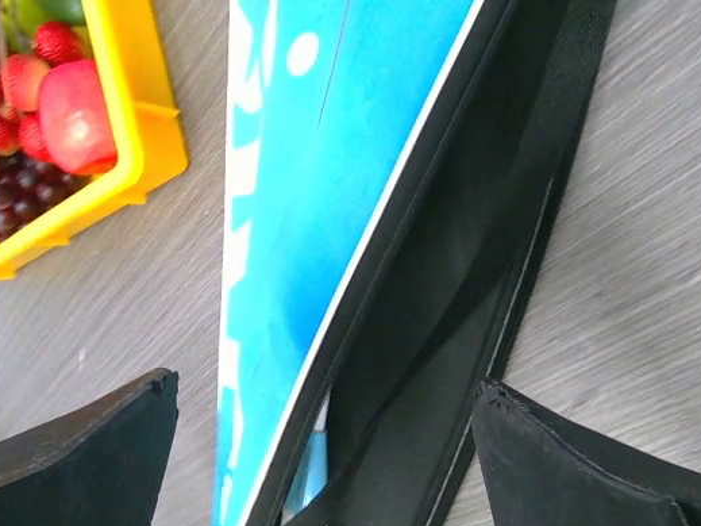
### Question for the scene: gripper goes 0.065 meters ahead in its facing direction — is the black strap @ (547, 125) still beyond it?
yes

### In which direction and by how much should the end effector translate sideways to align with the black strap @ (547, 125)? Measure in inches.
right by 3.9 inches

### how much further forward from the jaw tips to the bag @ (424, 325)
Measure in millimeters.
about 94 millimeters

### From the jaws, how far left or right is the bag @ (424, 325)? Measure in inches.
right by 2.0 inches

